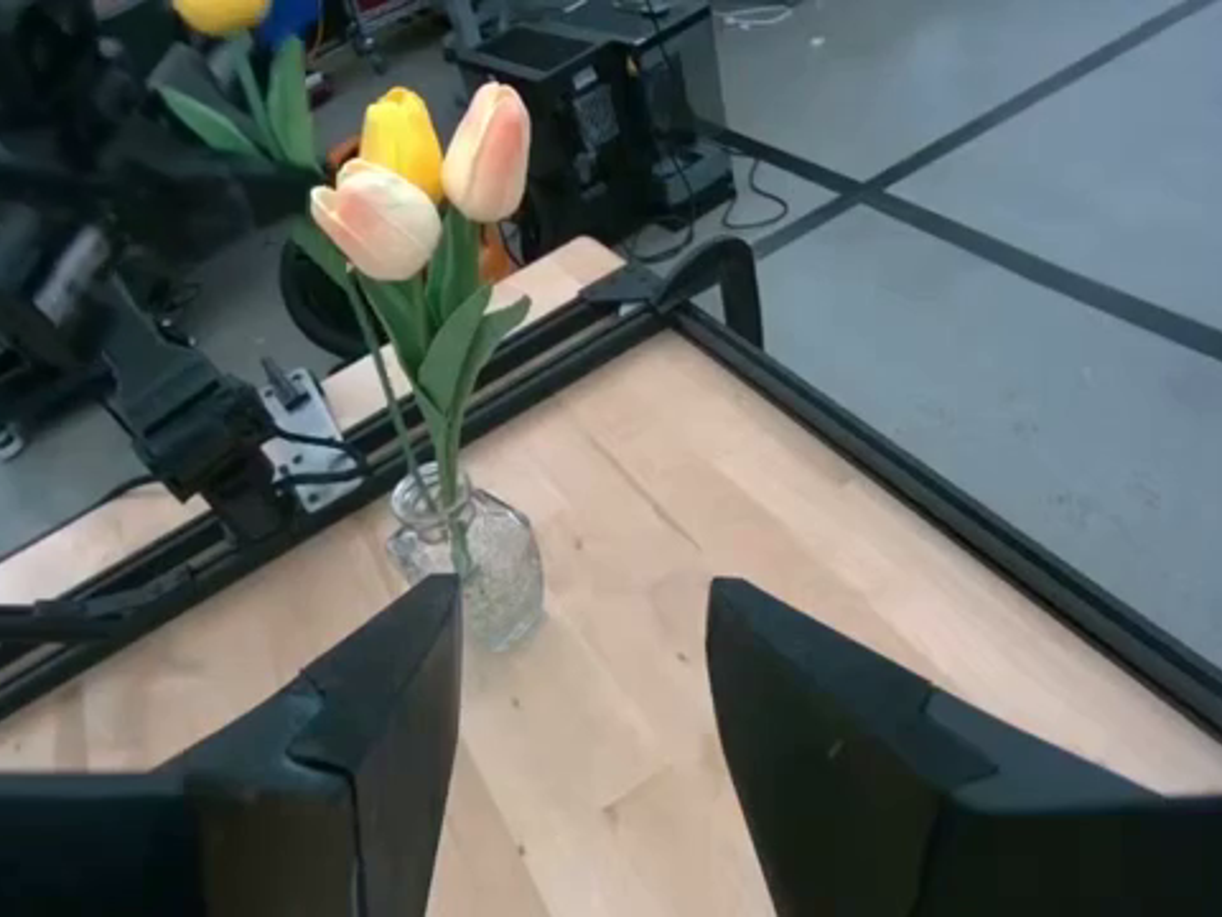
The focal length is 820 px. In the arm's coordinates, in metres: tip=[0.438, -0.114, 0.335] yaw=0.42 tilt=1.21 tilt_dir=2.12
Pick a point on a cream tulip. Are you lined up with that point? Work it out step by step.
Cream tulip: at (380, 222)
Where the gripper would land if lowered straight down: below the picture
Offset right in the picture ≈ -0.068 m
Offset up in the picture ≈ 0.198 m
Picture right, in the arm's axes = (cos(yaw), sin(yaw)) = (cos(0.42), sin(0.42)) = (0.913, 0.408)
Picture up, in the arm's axes = (-sin(yaw), cos(yaw)) = (-0.408, 0.913)
Move = offset right * picture right + offset up * picture up = -0.068 * (0.913, 0.408) + 0.198 * (-0.408, 0.913) = (-0.143, 0.153) m
Target = tip + move = (0.438, -0.114) + (-0.143, 0.153) = (0.295, 0.039) m
Distance to move = sqrt((-0.143)^2 + 0.153^2) = 0.209 m
Lined up (within 0.02 m)? 0.209 >= 0.02, so no
